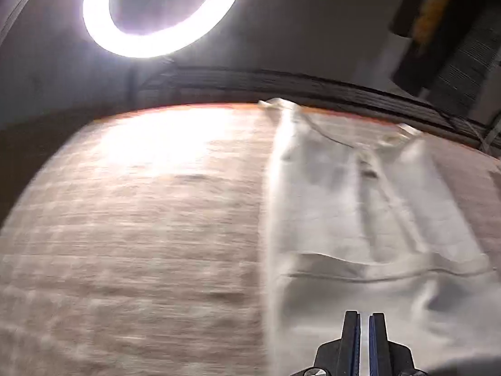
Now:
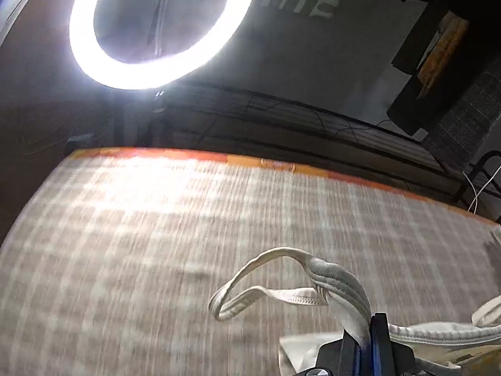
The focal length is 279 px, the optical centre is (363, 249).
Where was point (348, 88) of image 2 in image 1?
[353, 62]
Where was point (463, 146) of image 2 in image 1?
[464, 94]
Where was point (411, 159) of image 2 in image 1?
[419, 116]
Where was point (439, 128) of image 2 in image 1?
[439, 81]
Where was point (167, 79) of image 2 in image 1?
[175, 47]
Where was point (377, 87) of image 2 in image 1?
[381, 58]
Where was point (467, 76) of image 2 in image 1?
[460, 30]
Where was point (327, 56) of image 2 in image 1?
[329, 33]
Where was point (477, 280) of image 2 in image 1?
[480, 195]
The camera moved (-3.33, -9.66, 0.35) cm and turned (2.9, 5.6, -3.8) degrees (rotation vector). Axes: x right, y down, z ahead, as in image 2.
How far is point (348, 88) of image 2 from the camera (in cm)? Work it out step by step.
Same point in image 1: (353, 62)
Lens distortion: too large to triangulate
Depth by eye ≈ 123.6 cm
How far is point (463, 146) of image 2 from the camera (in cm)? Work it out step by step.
Same point in image 1: (464, 94)
Lens distortion: too large to triangulate
Depth by eye ≈ 69.6 cm
